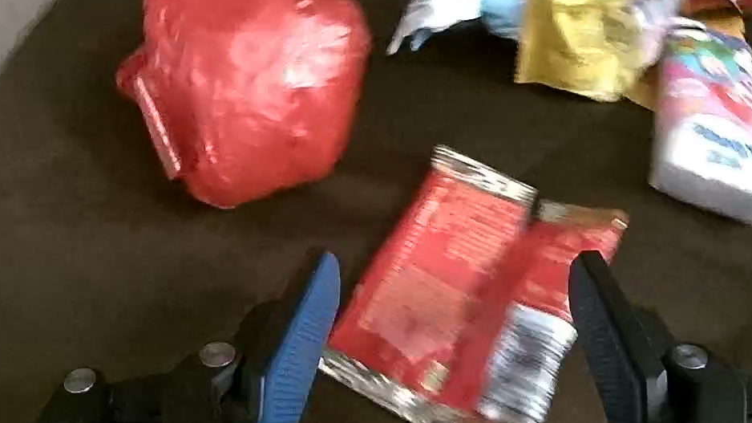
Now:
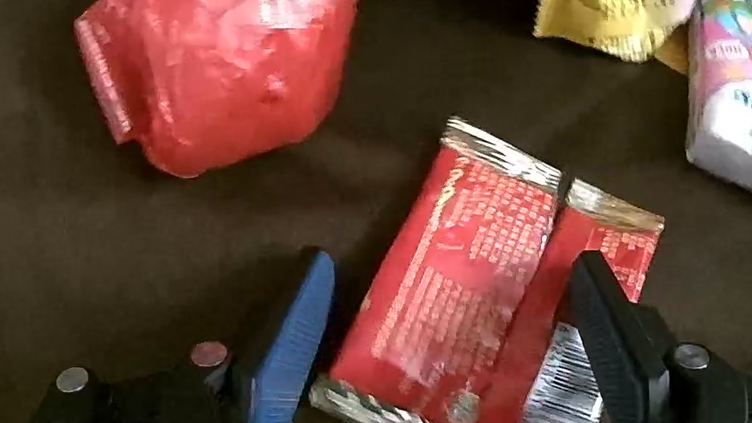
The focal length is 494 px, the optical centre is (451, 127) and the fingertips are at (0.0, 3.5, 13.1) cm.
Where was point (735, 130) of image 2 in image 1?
[693, 159]
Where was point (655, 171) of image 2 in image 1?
[620, 195]
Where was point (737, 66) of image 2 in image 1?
[697, 101]
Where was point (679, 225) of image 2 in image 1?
[643, 241]
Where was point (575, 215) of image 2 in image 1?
[544, 224]
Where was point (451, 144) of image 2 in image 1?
[437, 166]
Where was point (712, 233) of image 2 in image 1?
[674, 247]
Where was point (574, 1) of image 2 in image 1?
[550, 51]
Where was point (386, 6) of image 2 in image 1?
[386, 61]
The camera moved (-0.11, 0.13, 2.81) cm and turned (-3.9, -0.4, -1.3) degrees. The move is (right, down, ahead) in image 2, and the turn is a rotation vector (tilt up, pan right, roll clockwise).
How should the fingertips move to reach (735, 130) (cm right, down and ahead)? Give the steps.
Same point in image 1: (693, 159)
Lens distortion: too large to triangulate
Depth by eye ~ 14.6 cm
Right of the camera ~ 9.5 cm
Down from the camera ~ 0.1 cm
Offset = (right, down, depth) - fingertips = (9.5, 0.1, 14.6) - (0.0, 3.5, 13.1) = (9.5, -3.4, 1.5) cm
Is that point where the fingertips would close? no
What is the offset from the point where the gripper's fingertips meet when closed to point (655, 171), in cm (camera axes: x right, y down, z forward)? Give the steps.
Same point in image 1: (620, 195)
Lens distortion: too large to triangulate
Depth by eye ~ 15.9 cm
Right of the camera ~ 7.0 cm
Down from the camera ~ 1.5 cm
Offset = (right, down, depth) - fingertips = (7.0, 1.5, 15.9) - (0.0, 3.5, 13.1) = (7.0, -2.0, 2.8) cm
Is that point where the fingertips would close? no
